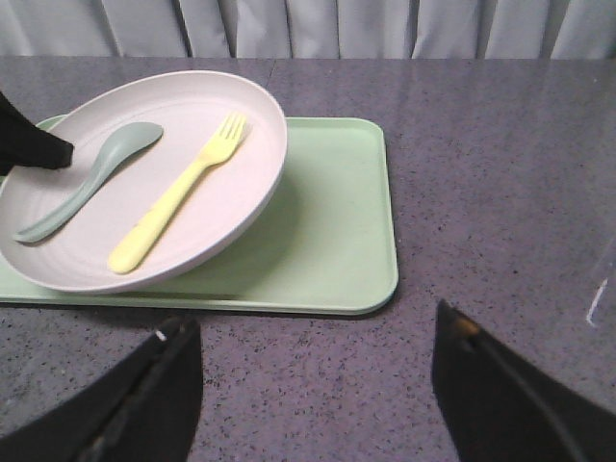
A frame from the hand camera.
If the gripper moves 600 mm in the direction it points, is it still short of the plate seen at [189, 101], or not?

nope

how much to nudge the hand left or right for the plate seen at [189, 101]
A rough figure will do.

left: 112 mm

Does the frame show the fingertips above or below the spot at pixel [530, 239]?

below

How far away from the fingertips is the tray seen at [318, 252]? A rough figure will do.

255 mm

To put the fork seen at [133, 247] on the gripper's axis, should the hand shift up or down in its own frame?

down

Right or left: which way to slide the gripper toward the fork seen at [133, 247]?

left

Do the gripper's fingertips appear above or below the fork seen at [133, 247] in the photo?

below

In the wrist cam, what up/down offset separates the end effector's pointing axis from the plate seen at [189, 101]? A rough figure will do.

up: 19 mm

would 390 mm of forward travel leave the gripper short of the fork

nope

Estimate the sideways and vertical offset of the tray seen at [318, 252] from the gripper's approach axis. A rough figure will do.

right: 6 mm, then down: 83 mm

